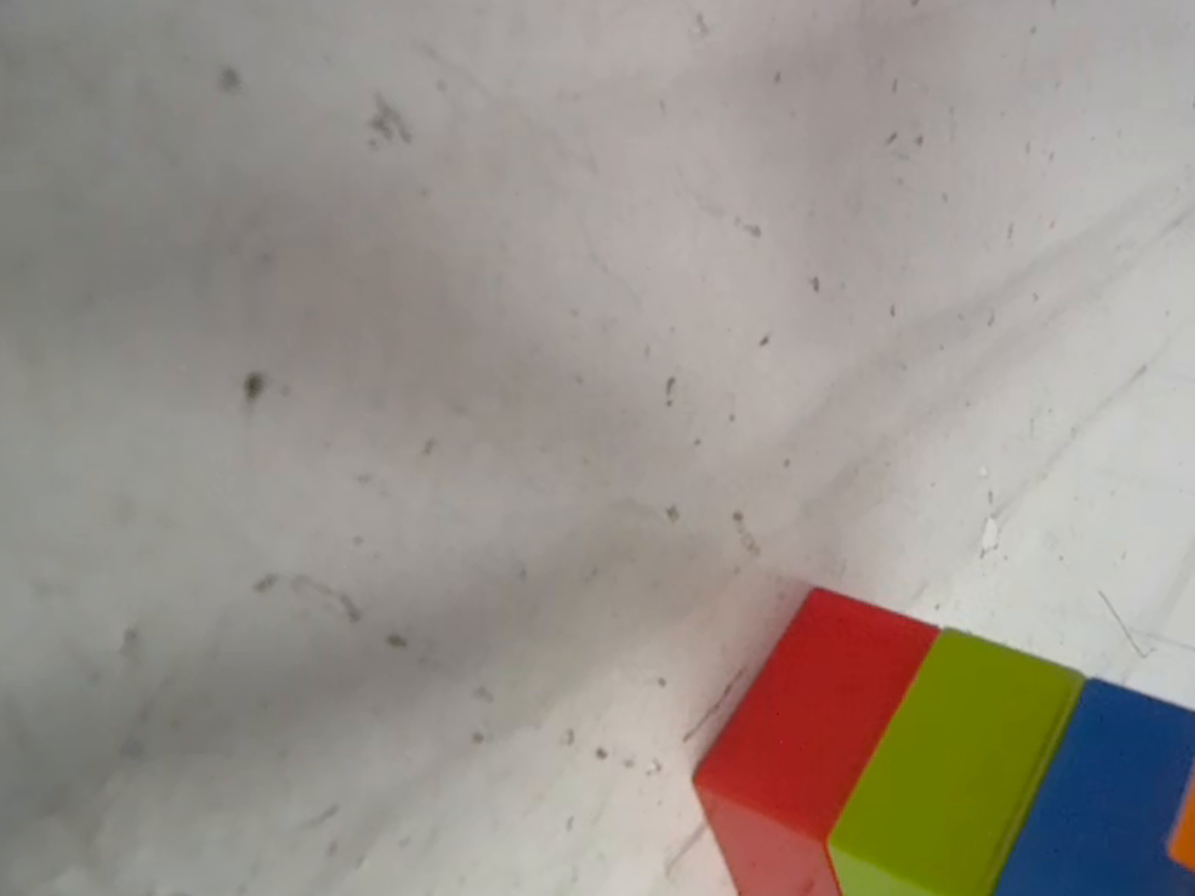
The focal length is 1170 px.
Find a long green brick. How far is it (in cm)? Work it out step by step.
Pixel: (917, 841)
Edge pixels: (844, 810), (1011, 845)
Span in pixels = sqrt((1011 - 844)^2 + (845 - 810)^2) = 171 px
Physical span ≈ 1.9 cm
Depth = focal length * physical span / span in pixels = 1170 * 1.9 / 171 = 13.0 cm
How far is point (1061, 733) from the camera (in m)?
0.14
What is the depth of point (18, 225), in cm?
6.4
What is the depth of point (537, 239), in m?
0.10
